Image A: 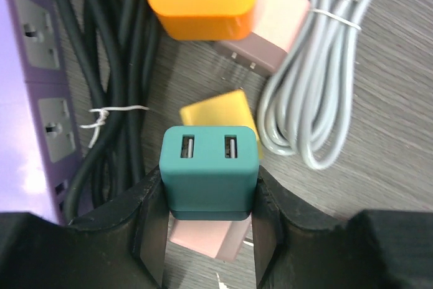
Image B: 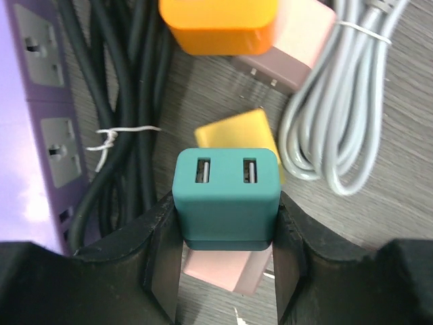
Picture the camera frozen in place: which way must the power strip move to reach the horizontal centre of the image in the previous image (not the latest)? right
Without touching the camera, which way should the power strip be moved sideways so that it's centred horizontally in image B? right
